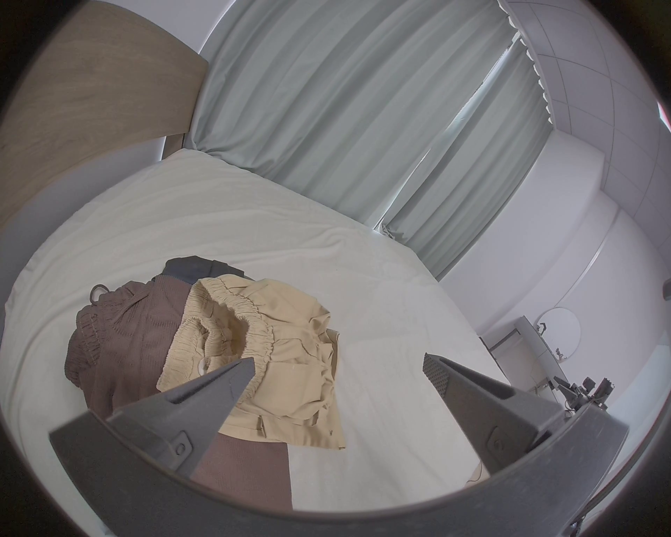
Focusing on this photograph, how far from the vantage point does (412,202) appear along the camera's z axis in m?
1.370

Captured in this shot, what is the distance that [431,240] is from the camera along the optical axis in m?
1.741

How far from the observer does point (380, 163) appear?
1.096m

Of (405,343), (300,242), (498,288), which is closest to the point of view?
(405,343)

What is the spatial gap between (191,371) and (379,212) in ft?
4.717

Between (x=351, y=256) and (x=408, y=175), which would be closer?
(x=351, y=256)

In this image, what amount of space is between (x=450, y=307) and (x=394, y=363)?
2.953ft

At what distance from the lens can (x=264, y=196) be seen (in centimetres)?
75.5

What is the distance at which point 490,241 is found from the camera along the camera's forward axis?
1.725 meters

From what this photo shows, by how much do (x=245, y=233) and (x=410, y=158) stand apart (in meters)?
1.212

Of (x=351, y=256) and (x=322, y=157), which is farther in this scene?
(x=322, y=157)

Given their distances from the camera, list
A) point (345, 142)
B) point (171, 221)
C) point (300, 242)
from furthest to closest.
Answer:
point (345, 142)
point (300, 242)
point (171, 221)

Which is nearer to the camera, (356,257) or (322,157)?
(356,257)

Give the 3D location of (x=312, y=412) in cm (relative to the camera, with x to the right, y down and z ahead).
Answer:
(-3.1, 19.9, 21.0)

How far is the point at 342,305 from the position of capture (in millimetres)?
498

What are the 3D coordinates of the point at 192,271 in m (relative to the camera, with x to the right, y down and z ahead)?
(-0.238, 0.005, 0.253)

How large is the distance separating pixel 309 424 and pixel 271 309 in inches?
7.20

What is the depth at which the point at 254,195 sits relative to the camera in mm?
708

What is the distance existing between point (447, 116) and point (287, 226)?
1360mm

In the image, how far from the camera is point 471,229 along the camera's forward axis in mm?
1716

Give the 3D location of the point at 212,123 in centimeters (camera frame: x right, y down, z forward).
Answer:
(-64.5, -76.0, 67.0)

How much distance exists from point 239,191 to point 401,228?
50.68 inches

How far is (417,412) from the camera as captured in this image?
0.342 m
